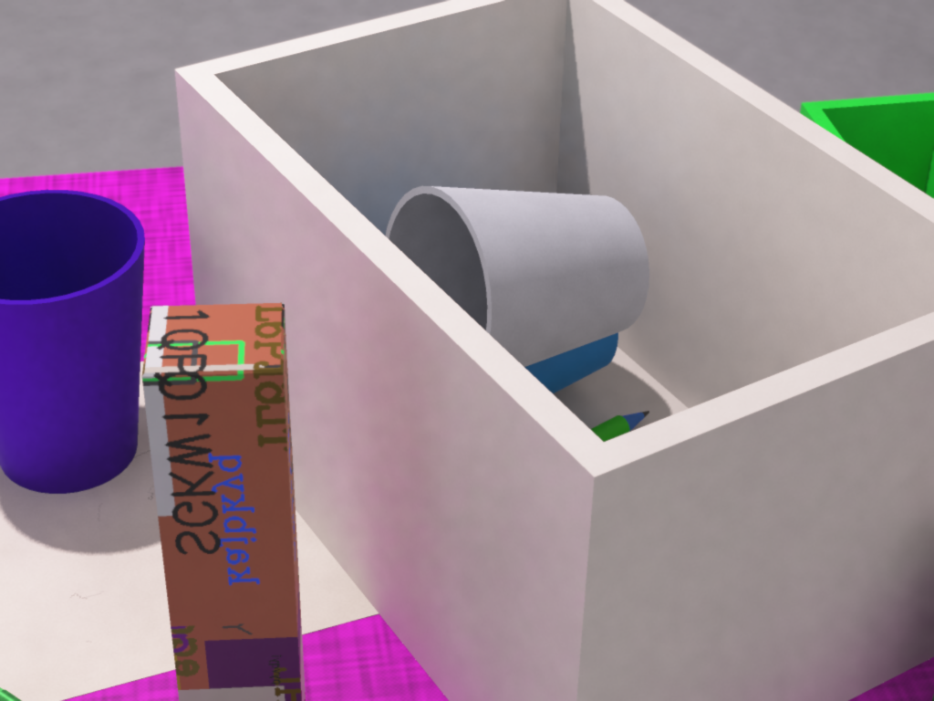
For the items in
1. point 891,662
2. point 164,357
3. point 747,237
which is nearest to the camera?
point 164,357

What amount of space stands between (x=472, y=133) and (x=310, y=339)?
17.3 cm

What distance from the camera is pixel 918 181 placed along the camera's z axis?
3.044 ft

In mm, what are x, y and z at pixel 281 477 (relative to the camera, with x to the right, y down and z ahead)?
(-58, 40, 552)

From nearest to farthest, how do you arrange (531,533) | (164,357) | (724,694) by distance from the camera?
(164,357) < (531,533) < (724,694)

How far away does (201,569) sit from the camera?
1.879 ft

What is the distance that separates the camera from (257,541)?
1.862 feet

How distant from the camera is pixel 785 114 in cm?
70.3

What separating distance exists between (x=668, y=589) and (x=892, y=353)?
106 millimetres

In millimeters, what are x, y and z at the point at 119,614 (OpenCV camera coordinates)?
(-140, 106, 709)

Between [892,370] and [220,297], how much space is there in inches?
12.20

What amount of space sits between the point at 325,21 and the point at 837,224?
7.596ft

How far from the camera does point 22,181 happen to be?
980 mm

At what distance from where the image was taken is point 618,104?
792mm

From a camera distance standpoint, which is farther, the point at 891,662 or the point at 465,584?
the point at 891,662

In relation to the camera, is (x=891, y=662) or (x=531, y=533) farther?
(x=891, y=662)

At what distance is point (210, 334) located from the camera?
54.2cm

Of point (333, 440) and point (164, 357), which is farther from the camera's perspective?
point (333, 440)

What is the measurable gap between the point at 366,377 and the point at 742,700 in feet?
0.59

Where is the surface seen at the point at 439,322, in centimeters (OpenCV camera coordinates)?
(-0.9, -0.9, 58.3)

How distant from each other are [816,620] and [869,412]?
3.66 inches

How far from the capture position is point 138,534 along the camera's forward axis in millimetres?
748

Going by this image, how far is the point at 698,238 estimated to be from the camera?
2.529 ft
